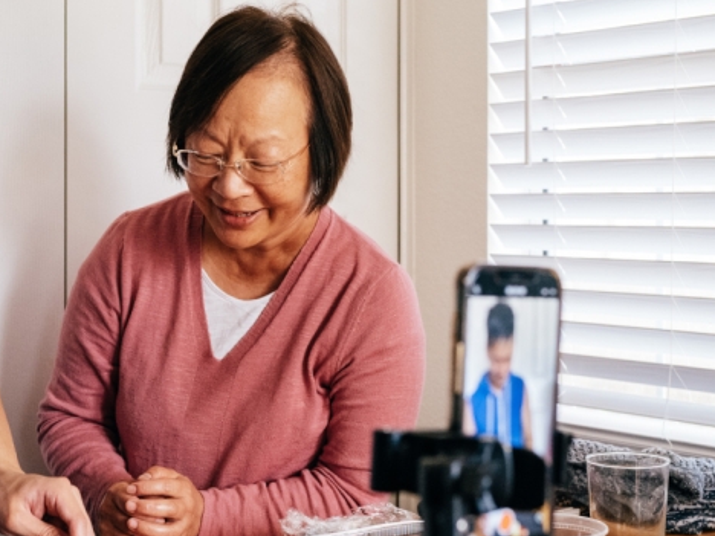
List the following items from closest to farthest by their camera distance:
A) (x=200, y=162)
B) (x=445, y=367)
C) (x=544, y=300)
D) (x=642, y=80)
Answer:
(x=544, y=300)
(x=200, y=162)
(x=642, y=80)
(x=445, y=367)

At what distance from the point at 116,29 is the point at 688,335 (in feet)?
4.00

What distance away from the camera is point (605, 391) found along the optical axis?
231cm

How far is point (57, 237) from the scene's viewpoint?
2.19 meters

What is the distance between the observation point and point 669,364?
86.1 inches

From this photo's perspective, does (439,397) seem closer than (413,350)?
No

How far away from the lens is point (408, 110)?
2725 millimetres

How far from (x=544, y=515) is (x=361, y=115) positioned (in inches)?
80.7

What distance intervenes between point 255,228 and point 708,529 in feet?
2.77

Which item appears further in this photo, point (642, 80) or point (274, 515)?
point (642, 80)

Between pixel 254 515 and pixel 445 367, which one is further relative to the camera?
pixel 445 367

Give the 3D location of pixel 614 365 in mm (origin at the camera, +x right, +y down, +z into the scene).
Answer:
(499, 191, 2282)

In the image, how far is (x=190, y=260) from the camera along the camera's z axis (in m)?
2.00

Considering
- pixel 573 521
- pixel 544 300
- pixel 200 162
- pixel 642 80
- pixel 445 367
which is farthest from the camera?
pixel 445 367

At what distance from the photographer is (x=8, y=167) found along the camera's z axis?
6.92 ft

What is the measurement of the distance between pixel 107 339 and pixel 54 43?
58 cm

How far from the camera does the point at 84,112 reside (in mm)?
2205

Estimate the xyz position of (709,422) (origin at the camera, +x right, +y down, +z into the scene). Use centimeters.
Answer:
(64, 28, 212)

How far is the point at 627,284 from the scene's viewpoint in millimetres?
2253

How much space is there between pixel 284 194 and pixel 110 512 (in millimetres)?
574

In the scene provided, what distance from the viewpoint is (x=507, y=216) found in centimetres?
251

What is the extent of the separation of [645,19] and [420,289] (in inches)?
32.1

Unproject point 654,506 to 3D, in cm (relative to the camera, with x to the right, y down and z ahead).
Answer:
(41, 33, 161)
